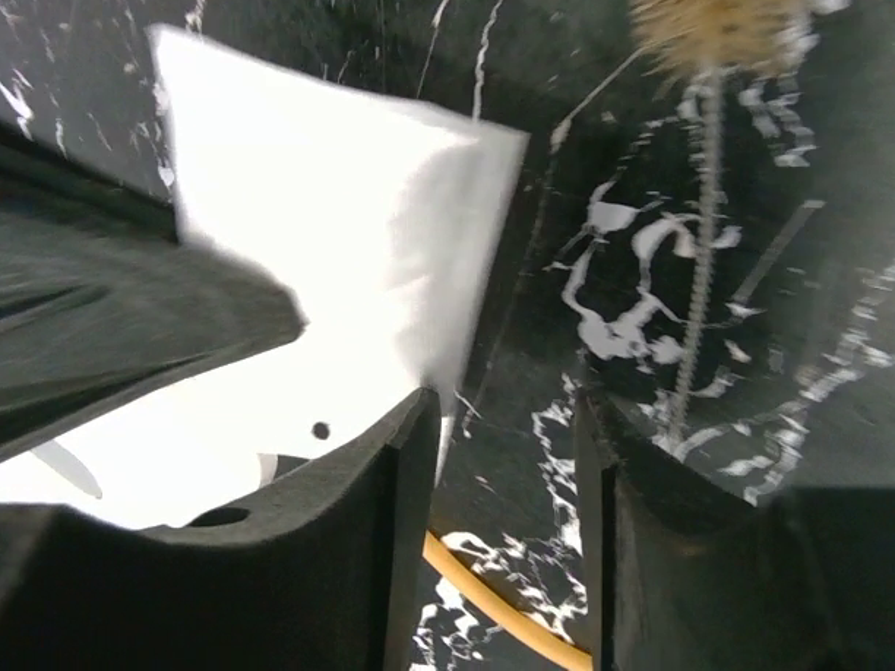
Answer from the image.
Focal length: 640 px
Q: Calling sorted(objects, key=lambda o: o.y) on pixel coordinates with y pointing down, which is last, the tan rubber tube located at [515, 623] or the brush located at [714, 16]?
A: the tan rubber tube
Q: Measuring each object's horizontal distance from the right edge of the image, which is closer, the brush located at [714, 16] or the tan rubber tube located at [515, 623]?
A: the brush
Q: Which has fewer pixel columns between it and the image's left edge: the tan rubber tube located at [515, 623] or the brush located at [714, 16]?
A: the tan rubber tube
